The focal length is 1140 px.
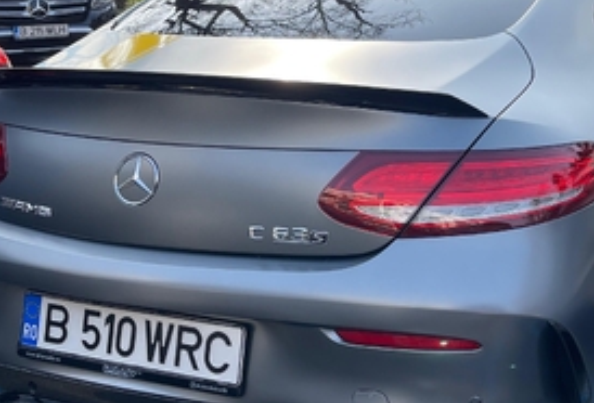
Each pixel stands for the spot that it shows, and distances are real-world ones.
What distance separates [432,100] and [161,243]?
0.66m

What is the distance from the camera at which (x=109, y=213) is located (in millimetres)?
2540

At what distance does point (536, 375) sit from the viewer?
7.64 ft

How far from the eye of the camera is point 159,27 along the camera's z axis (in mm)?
3110

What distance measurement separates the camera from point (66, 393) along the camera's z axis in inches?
102

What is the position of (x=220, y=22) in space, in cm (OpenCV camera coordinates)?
(-20, -48, 304)

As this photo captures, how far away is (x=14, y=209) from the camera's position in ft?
8.91

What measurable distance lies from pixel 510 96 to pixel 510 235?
0.35 meters

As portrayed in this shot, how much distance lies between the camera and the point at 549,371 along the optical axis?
2.35 meters

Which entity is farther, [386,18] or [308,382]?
[386,18]

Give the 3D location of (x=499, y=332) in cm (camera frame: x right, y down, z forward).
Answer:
(40, 26, 225)

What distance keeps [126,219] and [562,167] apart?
95 centimetres

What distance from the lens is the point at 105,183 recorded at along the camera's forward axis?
256 centimetres

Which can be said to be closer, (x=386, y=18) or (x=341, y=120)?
(x=341, y=120)

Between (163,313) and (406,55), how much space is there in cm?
80

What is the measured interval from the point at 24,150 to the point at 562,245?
4.15ft

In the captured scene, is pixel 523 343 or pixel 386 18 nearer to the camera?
pixel 523 343

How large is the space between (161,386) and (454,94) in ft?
2.88

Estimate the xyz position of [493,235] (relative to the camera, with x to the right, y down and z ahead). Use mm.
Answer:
(396, 68, 2284)

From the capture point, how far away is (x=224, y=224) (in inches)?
94.8

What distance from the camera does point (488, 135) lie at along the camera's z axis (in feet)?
7.72
